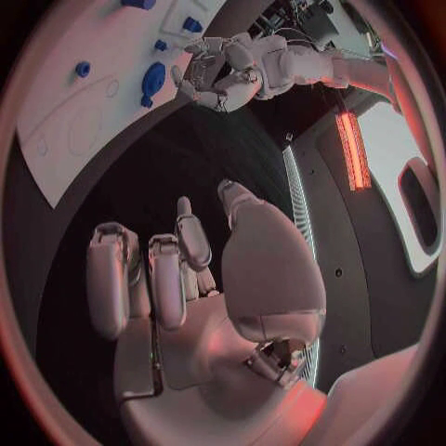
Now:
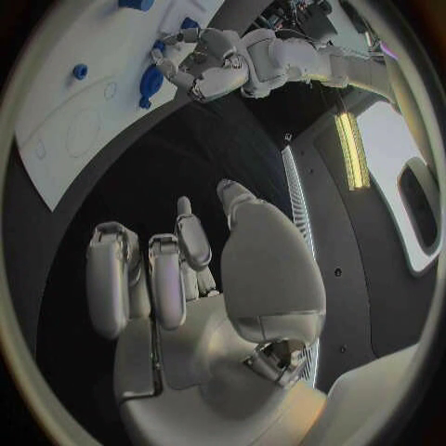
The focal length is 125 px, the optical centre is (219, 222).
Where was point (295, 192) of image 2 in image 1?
[296, 193]
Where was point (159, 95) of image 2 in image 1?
[160, 94]
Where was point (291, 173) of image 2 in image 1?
[292, 173]
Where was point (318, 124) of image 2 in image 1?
[319, 125]
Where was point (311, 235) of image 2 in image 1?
[312, 236]
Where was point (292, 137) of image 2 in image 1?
[293, 137]
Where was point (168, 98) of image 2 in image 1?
[169, 98]
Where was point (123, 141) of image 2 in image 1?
[123, 141]
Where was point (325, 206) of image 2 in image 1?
[326, 207]
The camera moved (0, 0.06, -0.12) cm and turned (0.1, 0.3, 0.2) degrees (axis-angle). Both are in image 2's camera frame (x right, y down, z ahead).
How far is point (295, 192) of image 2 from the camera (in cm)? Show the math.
Match in image 1: (296, 193)
Lens distortion: too large to triangulate
Depth by eye ≈ 227.8 cm
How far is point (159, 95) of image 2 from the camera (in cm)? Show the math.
Match in image 1: (160, 94)
Lens distortion: too large to triangulate
Depth by eye ≈ 23.5 cm
